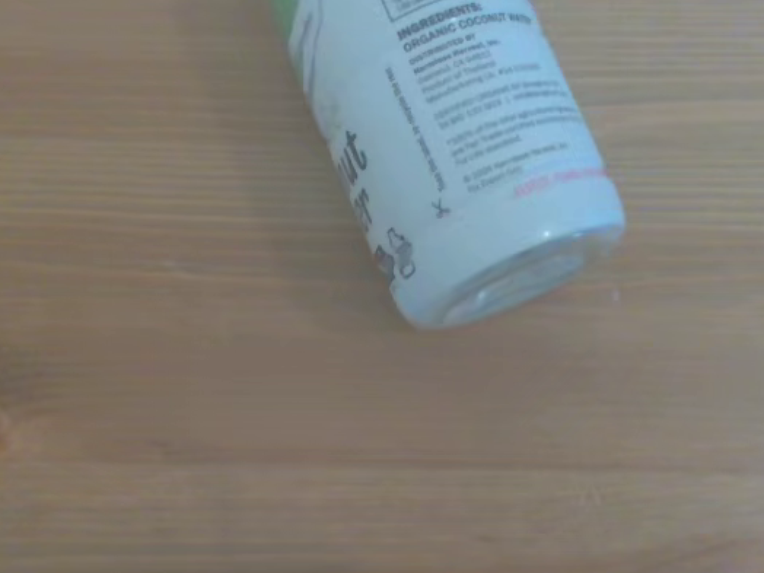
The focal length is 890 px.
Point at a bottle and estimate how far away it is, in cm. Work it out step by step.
Position in the image: (483, 193)
Edges: (334, 162), (559, 66)
Apparent size = sqrt((559 - 334)**2 + (162 - 66)**2) = 245 px
Physical size ~ 6.1 cm
Depth = focal length * physical size / apparent size = 890 * 6.1 / 245 = 22.2 cm
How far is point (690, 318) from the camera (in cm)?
25.3
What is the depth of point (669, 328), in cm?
25.2
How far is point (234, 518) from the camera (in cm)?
24.6
